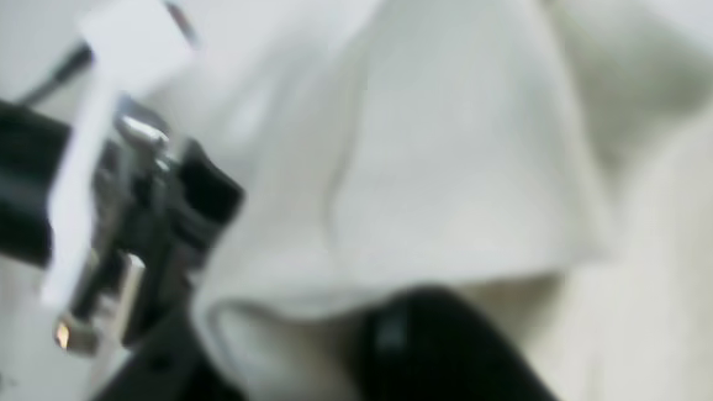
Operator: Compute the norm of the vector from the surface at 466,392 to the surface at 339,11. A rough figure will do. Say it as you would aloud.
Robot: Fourteen inches
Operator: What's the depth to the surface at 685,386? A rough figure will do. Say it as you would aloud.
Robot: Nine inches
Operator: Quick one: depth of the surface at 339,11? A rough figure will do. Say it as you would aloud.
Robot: Sixteen inches
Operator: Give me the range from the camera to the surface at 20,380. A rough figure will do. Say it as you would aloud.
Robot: Thirteen inches
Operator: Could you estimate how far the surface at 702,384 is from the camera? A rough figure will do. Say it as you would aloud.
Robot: Nine inches
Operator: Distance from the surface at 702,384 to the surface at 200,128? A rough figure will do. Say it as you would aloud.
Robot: Eleven inches
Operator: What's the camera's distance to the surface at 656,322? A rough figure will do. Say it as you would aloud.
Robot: Nine inches
